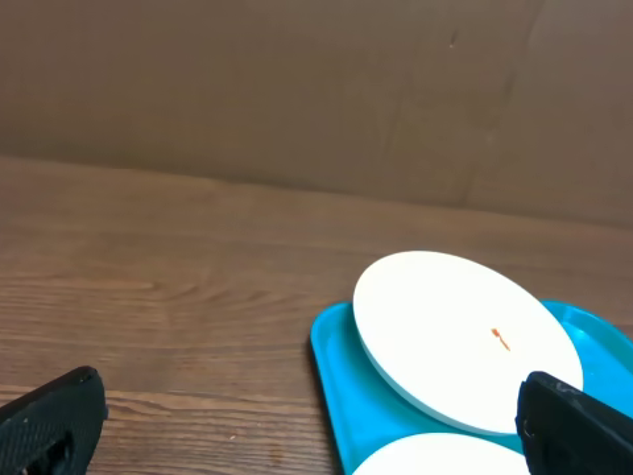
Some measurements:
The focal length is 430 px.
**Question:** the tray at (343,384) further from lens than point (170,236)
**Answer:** no

